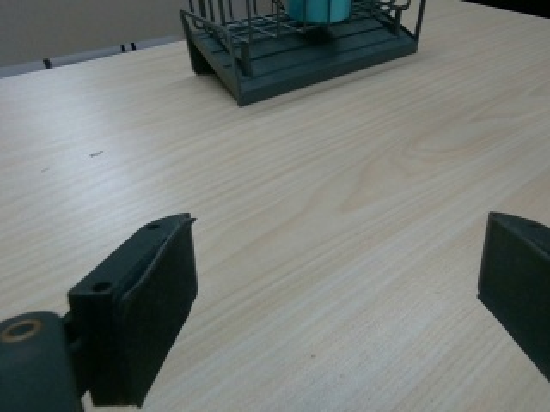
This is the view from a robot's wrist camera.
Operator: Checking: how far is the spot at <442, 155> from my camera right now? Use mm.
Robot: 258 mm
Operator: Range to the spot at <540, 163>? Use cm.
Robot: 24.6 cm
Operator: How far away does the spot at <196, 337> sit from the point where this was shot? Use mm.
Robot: 156 mm
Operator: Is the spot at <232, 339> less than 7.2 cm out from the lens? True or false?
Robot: False
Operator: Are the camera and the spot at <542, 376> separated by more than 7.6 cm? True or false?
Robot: True
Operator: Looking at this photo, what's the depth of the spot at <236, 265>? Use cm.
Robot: 18.5 cm
